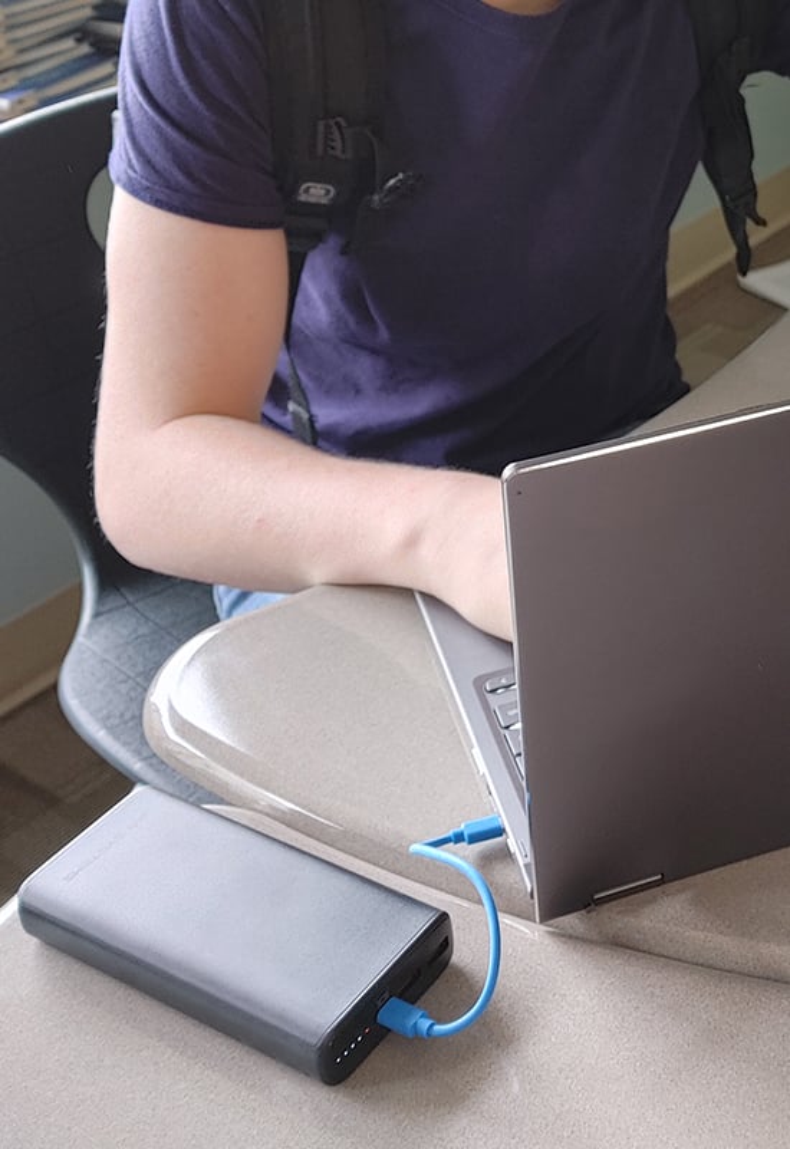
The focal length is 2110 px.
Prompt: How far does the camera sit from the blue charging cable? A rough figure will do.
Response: approximately 33 inches

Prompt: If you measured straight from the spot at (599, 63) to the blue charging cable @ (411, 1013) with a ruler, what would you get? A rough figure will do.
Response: approximately 25 inches

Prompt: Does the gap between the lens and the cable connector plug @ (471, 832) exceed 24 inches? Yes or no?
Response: yes

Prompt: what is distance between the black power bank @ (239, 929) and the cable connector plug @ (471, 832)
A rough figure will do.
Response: approximately 4 inches

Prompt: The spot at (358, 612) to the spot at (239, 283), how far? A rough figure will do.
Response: approximately 8 inches

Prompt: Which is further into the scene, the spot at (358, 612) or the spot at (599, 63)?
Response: the spot at (599, 63)

